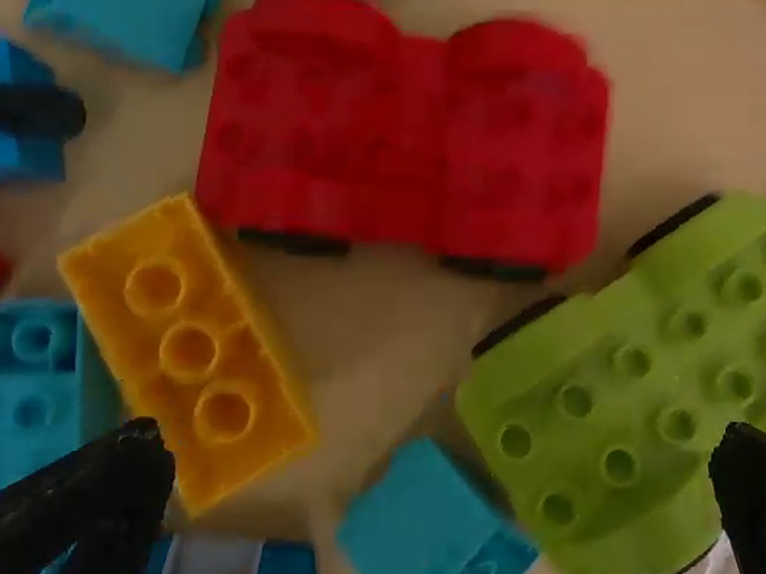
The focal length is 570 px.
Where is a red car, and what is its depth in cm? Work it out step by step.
Pixel: (403, 135)
Edges: (212, 98), (604, 158)
Size in the image = sqrt((604 - 212)^2 + (158 - 98)^2) = 397 px
True size: about 9.5 cm
Depth = focal length * true size / size in the image = 570 * 9.5 / 397 = 13.6 cm
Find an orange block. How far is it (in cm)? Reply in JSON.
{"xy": [186, 351], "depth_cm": 12.7}
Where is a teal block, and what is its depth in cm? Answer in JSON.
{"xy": [19, 381], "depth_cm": 12.3}
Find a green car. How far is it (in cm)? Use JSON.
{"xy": [656, 403], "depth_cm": 12.3}
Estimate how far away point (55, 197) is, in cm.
14.9
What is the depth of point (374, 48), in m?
0.130
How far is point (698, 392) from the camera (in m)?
0.126
